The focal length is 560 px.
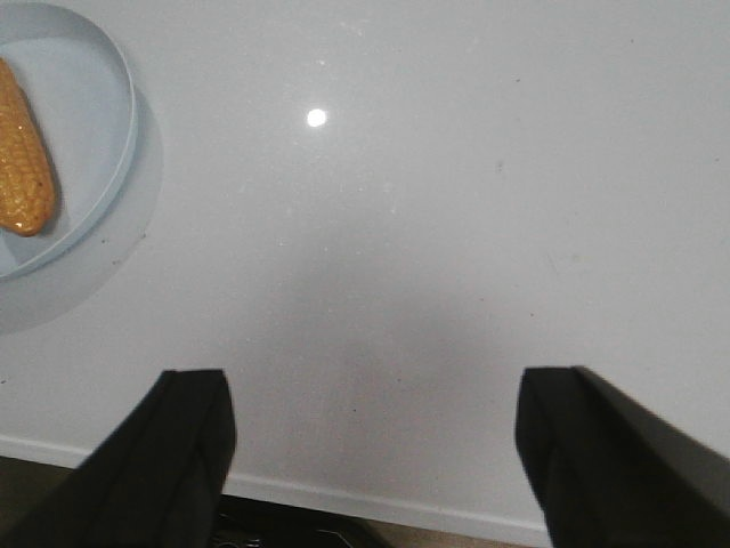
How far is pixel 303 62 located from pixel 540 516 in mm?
273

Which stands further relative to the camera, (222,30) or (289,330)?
(222,30)

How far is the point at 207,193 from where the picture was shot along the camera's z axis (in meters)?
0.32

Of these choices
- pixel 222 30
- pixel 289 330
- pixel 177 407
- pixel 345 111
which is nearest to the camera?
pixel 177 407

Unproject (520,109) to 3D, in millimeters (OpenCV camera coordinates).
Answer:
(88, -84, 313)

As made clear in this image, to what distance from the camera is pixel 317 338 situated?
11.26 inches

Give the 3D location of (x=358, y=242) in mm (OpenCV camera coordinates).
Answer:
(-1, -10, 299)

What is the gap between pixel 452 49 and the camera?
0.33 m

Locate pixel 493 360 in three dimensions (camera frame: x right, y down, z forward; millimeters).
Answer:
(64, 48, 274)

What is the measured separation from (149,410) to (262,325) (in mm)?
201

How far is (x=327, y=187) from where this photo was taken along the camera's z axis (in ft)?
1.02

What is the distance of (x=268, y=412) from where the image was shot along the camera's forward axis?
27.7 cm

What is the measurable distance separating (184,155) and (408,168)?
0.13 metres

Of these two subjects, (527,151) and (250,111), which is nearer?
(527,151)

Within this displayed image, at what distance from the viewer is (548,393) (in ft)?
0.32

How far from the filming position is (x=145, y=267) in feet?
1.01

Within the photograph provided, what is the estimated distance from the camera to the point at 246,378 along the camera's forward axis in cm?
28.4

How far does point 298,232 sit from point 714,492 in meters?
0.25

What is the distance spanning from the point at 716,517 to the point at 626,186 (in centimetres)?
25.7

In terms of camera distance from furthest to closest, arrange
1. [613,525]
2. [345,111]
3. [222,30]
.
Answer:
1. [222,30]
2. [345,111]
3. [613,525]

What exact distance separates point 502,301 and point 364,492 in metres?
0.11

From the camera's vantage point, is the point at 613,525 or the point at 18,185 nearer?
the point at 613,525

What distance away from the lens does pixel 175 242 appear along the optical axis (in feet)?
1.02
